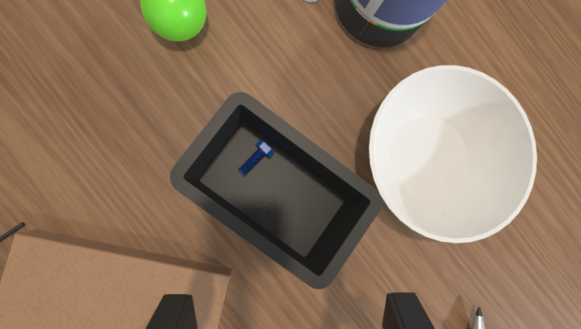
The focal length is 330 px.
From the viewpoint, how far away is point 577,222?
10.70 inches

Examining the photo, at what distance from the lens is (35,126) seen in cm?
23.0

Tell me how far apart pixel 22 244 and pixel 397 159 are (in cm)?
26.2

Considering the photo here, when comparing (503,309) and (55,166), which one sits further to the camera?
(503,309)

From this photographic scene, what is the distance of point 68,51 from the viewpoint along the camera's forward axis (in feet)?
0.776

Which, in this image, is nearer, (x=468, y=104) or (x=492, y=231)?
(x=492, y=231)

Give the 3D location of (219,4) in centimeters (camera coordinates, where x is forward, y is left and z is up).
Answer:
(25.2, 5.5, 12.3)

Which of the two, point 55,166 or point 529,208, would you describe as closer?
point 55,166

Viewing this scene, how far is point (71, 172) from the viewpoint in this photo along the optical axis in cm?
23.1

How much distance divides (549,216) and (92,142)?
1.189 ft

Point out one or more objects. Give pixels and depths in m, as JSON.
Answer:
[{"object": "bowl", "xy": [453, 153], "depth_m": 0.260}, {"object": "ball", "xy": [175, 18], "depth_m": 0.211}, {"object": "bolt", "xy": [257, 156], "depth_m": 0.234}, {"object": "bin", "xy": [277, 190], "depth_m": 0.243}]

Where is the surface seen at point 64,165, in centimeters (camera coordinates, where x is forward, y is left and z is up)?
(23.0, 15.9, -0.1)

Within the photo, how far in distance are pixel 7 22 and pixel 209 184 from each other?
7.25 inches

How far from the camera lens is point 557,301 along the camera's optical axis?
0.264 meters

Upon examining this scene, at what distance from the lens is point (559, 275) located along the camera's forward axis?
266 millimetres

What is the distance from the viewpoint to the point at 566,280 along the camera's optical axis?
267 millimetres

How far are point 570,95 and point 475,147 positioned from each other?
10.7 centimetres

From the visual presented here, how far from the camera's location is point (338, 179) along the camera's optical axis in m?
0.200
